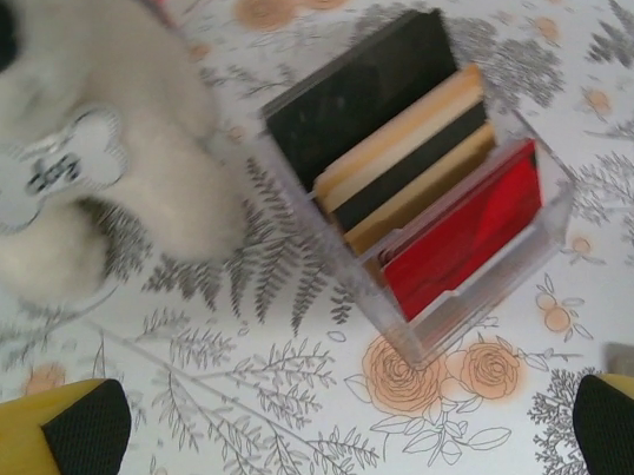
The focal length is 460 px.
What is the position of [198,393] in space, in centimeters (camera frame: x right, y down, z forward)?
(-5.6, 7.4, 22.3)

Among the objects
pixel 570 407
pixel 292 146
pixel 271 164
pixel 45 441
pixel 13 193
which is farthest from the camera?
pixel 271 164

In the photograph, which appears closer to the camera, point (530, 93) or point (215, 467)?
point (215, 467)

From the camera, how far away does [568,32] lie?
0.903ft

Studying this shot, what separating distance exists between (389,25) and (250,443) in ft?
0.647

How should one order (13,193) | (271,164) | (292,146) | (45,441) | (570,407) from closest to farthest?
(45,441), (13,193), (292,146), (570,407), (271,164)

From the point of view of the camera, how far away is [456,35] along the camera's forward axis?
28.0 centimetres

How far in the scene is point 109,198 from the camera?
0.205 metres

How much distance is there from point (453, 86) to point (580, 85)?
4.86 inches

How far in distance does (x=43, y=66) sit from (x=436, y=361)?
19.2cm

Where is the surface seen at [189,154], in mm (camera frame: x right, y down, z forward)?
(-57, -37, 209)

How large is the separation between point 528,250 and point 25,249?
23.1 cm

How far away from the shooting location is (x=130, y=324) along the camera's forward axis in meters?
0.236

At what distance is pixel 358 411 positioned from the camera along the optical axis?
0.215 m

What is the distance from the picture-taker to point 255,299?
236mm

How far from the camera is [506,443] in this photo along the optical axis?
205mm

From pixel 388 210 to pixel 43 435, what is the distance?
15.2cm

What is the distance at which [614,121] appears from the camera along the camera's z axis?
25.3 cm

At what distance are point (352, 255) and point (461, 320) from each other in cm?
6.0

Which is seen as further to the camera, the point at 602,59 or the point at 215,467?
the point at 602,59

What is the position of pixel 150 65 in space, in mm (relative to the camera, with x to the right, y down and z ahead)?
(-74, -76, 205)

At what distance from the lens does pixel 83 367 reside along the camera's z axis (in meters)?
0.231
